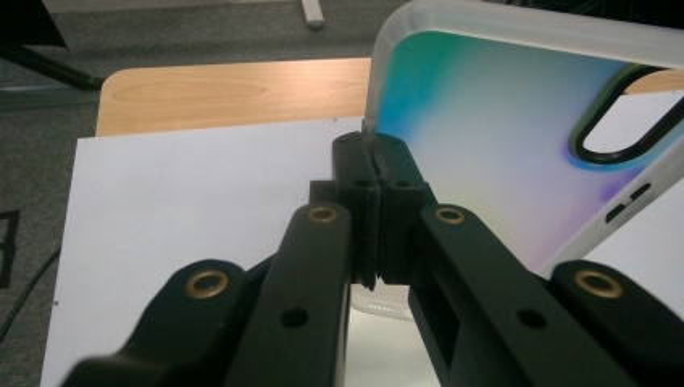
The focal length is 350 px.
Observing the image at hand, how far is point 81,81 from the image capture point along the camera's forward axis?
1.022m

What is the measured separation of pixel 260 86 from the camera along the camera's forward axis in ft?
1.124

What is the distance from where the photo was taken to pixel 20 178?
923mm

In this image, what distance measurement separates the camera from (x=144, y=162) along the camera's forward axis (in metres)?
0.261

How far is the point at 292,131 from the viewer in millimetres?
296

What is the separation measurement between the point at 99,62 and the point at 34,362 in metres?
0.921

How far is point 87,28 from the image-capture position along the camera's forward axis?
1.232 metres

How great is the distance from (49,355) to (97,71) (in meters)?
1.247

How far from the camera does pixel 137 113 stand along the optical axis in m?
0.308

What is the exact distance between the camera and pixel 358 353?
0.707 ft

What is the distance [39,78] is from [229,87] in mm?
1119

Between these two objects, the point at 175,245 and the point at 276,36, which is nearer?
the point at 175,245

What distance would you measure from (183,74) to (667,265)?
455 mm

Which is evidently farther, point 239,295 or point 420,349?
point 420,349

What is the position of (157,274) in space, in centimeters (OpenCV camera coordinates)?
(-11.8, 5.2, 22.3)

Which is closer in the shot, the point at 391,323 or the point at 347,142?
the point at 347,142

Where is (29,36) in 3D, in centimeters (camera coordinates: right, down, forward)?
(-82.2, -41.5, 91.7)

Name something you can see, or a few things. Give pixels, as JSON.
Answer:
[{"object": "case", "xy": [500, 153]}]
